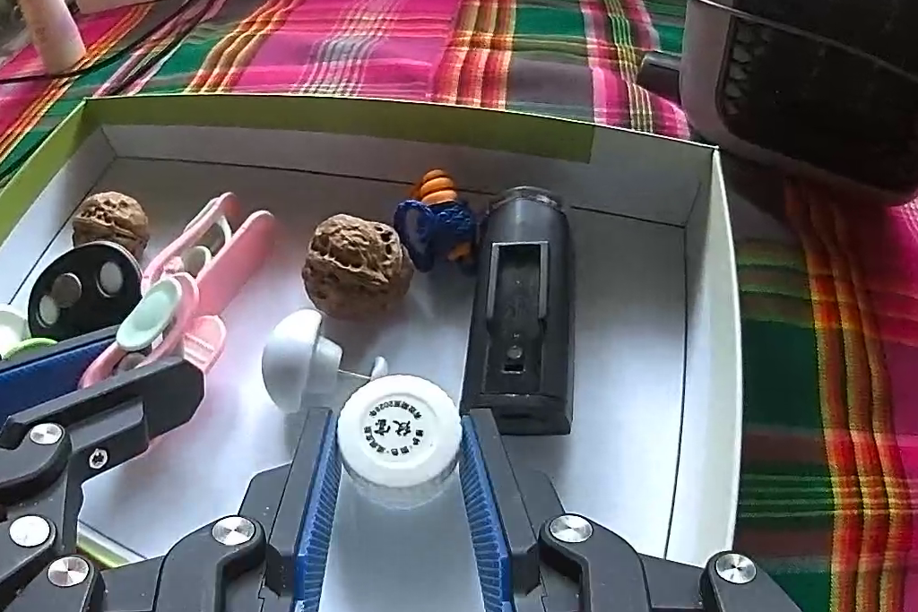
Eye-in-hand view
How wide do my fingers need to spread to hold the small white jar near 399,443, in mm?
I'd say 25 mm.

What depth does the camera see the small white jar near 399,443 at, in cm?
Its depth is about 11.1 cm.

